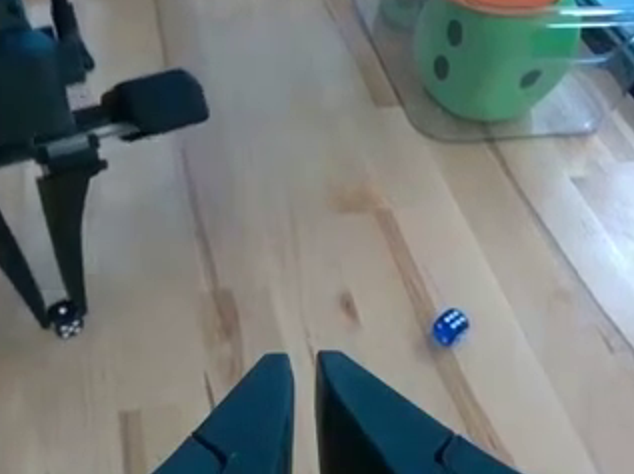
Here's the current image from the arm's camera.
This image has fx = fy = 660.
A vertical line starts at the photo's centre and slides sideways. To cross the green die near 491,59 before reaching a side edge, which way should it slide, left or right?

right

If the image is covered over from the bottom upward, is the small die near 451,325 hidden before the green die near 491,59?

yes

